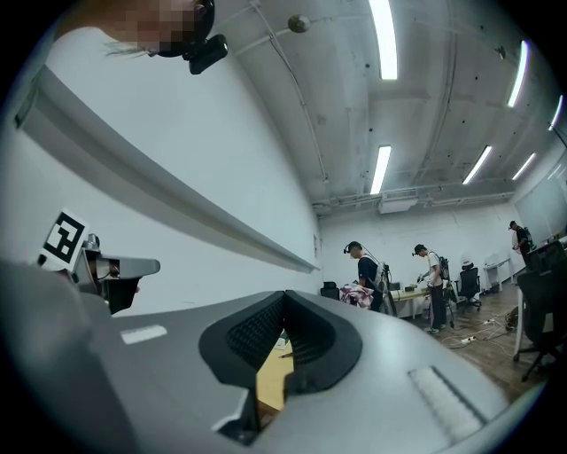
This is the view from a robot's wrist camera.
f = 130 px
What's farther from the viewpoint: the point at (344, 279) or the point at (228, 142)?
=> point at (344, 279)
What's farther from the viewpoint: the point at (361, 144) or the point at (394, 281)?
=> point at (394, 281)
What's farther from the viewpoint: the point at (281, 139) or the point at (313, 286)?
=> point at (313, 286)
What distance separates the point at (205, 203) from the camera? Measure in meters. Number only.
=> 0.59
